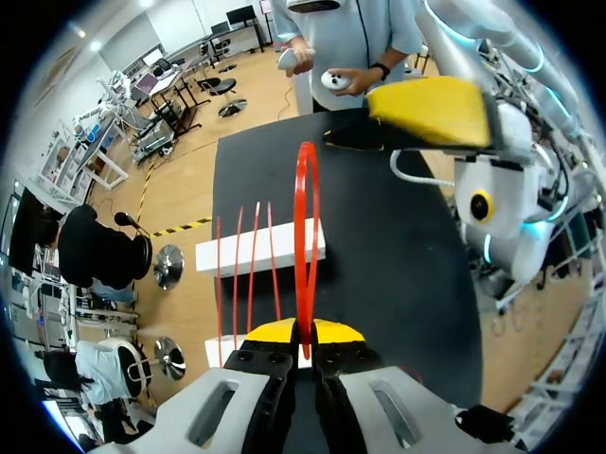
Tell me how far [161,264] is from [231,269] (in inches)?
56.90

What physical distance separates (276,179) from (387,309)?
0.465 meters

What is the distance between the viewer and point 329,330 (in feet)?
0.286

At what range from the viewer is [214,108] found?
80.31 inches

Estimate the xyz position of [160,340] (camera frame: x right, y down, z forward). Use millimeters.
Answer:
(-1224, 887, 1161)

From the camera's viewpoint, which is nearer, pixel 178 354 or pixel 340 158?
pixel 340 158

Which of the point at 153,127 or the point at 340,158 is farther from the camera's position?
the point at 153,127

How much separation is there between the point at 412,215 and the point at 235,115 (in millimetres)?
2198

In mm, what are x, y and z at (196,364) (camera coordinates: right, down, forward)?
(-834, 986, 1100)

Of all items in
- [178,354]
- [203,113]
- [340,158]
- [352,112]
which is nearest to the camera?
[340,158]

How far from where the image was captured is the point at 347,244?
1.592 ft

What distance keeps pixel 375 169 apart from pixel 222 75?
3.655 m

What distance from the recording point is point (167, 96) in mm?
2594

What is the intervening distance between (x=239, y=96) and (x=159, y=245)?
2.041 metres

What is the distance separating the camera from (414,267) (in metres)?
0.446

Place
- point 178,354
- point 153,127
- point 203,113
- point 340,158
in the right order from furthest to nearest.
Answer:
1. point 203,113
2. point 153,127
3. point 178,354
4. point 340,158

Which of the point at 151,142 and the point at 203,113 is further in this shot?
the point at 203,113

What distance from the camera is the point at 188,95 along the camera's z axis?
2.330 m

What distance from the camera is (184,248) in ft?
4.644

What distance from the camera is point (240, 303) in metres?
0.461

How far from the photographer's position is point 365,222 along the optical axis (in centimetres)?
49.8

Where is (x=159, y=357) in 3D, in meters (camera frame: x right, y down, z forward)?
(-1.253, 1.055, 1.102)

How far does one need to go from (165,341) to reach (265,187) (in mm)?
1570
